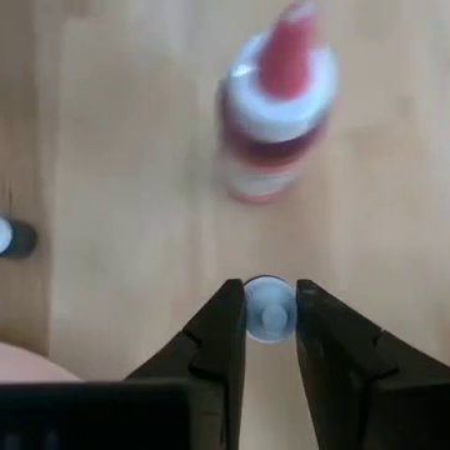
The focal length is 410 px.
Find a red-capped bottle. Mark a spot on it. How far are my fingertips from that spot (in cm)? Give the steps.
Where the fingertips would meet: at (273, 295), depth ≈ 10.9 cm
Red-capped bottle: at (279, 86), depth ≈ 10.1 cm
Ahead = object depth − fingertip depth = 10.1 − 10.9 = -0.8 cm
Right of the fingertips ≈ 0.1 cm
Down from the fingertips ≈ -5.3 cm
Straight-line distance = √(ahead² + right² + down²) = √((-0.8)² + 0.1² + (-5.3)²) = 5.4 cm
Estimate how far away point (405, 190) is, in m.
0.200
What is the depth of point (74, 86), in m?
0.202
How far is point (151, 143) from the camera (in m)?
0.200
